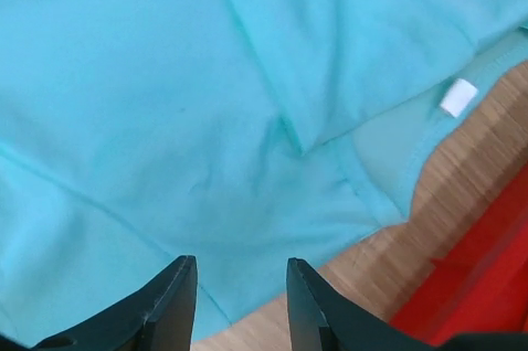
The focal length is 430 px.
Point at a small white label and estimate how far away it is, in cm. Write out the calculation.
Location: (462, 92)
Endpoints: (448, 111), (469, 83)
Size in the image = √((469 − 448)² + (111 − 83)²) = 35 px
Real size ≈ 2.2 cm
Depth = focal length × real size ÷ size in the image = 430 × 2.2 ÷ 35 = 27.0 cm
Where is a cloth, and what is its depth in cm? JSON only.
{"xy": [229, 108], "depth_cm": 28.1}
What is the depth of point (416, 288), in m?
0.299
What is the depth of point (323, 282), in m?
0.119
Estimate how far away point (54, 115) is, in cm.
26.7
